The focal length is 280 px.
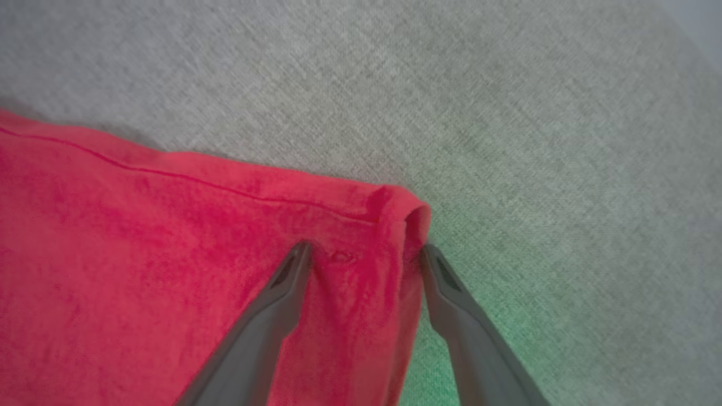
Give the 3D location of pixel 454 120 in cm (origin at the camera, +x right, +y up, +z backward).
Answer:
(3.5, 3.1, -10.4)

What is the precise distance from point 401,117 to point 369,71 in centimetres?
2.0

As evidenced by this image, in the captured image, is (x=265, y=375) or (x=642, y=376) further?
(x=642, y=376)

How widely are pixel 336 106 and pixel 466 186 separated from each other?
0.056m

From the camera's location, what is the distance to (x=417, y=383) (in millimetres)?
106

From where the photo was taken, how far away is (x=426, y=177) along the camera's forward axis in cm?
10.3

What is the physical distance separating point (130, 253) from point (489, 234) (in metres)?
0.129

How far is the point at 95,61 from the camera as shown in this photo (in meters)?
0.092

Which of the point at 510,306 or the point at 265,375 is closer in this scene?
the point at 265,375

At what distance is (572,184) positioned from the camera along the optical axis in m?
0.110

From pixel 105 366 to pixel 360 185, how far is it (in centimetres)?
11.1

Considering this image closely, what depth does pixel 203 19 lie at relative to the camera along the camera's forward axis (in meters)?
0.095

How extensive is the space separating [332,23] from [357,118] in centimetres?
3.6

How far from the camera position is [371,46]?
0.333ft

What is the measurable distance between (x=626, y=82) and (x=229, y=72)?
163 mm

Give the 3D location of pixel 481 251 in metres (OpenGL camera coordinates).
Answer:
(0.046, -0.019, -0.105)

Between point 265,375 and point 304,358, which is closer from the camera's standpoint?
point 265,375

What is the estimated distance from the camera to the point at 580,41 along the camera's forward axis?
113mm

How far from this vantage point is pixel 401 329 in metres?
0.103

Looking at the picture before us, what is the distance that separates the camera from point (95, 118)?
0.304 ft

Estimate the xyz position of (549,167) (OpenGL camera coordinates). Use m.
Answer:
(0.075, 0.014, -0.109)
